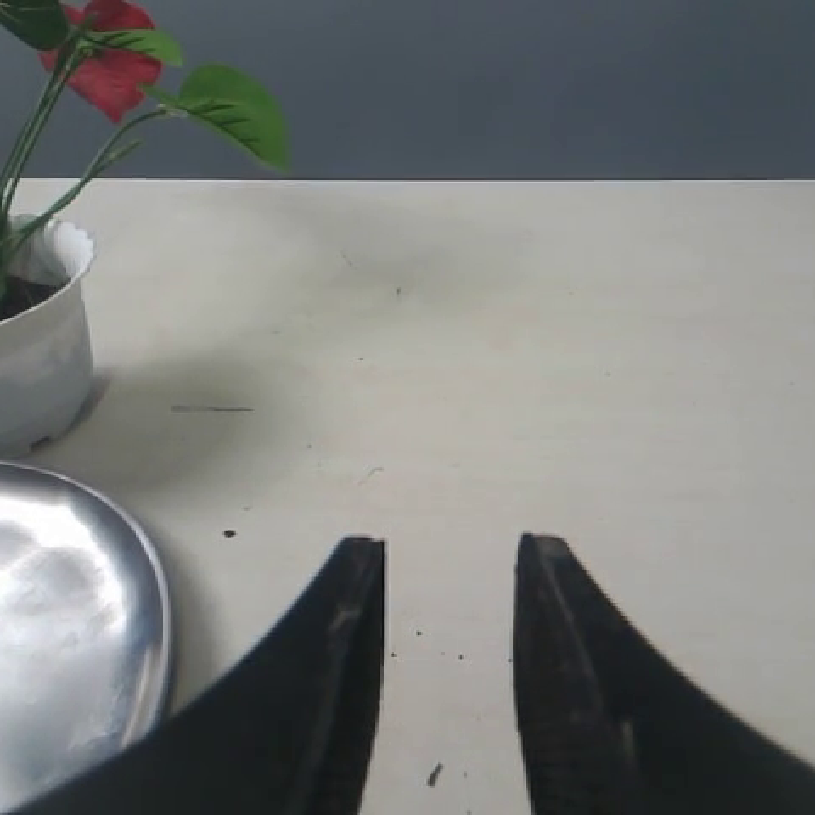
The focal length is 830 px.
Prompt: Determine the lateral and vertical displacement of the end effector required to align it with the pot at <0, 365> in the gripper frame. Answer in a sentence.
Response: To center the pot at <0, 365> on the tool axis, the gripper moves 0.196 meters left and 0.054 meters down.

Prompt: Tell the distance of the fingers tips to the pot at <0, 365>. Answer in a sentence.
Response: The pot at <0, 365> lies roughly 0.320 meters from the fingertips.

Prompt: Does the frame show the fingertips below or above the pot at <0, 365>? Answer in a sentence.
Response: The fingertips appear below the pot at <0, 365> in the frame.

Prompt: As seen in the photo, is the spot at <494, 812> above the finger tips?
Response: No.

